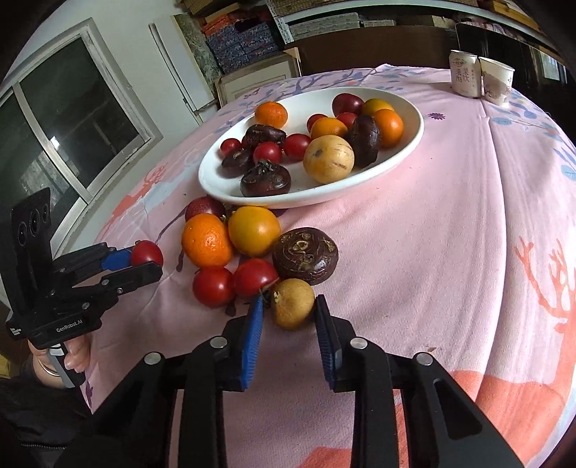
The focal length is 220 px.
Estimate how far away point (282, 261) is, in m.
0.133
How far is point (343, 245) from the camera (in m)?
0.150
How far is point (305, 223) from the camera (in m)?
0.173
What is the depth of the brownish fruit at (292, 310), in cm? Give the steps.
True size ≈ 2.8 cm
Edges: (292, 278), (292, 330)
Size in pixels = 330 - 278 = 52 px
Distance from the camera = focal length * true size / size in pixels = 220 * 2.8 / 52 = 11.8 cm
